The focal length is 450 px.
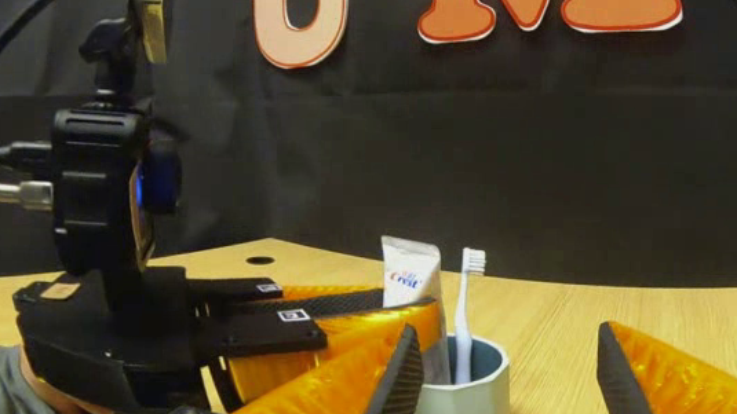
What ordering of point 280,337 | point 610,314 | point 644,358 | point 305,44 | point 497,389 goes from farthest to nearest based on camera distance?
point 305,44 > point 610,314 > point 497,389 > point 280,337 > point 644,358

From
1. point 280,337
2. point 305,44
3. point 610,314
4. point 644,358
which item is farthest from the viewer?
point 305,44

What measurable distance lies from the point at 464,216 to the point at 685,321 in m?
0.37

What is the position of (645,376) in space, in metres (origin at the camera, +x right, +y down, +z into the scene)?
(0.071, 0.058, 0.099)

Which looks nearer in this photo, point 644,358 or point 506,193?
point 644,358

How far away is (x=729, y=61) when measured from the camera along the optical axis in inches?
14.08

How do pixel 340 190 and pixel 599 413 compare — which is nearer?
pixel 599 413

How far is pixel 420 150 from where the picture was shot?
677 millimetres

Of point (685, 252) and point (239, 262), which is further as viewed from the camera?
point (239, 262)

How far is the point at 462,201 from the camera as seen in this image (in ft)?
2.17

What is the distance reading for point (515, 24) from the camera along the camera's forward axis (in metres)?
0.51

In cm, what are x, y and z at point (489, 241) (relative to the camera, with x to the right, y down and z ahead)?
(18.1, 6.1, 65.7)

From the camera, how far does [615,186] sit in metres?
0.51

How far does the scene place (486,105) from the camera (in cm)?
58.1

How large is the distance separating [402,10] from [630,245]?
1.683ft

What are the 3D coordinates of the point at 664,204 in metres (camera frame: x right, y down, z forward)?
(0.371, 0.007, 0.475)

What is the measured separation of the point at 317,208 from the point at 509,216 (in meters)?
0.39

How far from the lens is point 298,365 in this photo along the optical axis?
0.573 ft

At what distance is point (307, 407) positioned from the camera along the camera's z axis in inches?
4.26

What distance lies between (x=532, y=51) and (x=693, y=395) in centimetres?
53.3

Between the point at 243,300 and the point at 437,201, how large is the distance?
0.52 m

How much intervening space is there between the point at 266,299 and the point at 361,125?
1.852 feet

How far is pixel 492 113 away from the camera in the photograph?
22.85 inches
